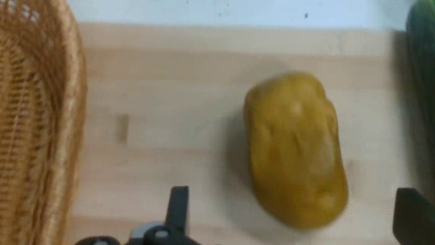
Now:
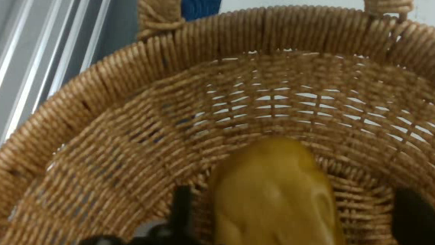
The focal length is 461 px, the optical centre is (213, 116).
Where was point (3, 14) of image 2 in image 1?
out of view
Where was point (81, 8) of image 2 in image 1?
out of view
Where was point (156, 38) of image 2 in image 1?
out of view
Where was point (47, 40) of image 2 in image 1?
out of view
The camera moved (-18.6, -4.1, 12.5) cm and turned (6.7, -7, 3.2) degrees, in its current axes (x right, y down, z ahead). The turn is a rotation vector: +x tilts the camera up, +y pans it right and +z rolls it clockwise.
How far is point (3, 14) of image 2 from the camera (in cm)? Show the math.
Match in image 1: out of view, so can't triangulate
Depth ~ 41.1 cm
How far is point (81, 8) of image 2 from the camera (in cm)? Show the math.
Match in image 1: out of view, so can't triangulate
Depth ~ 43.0 cm
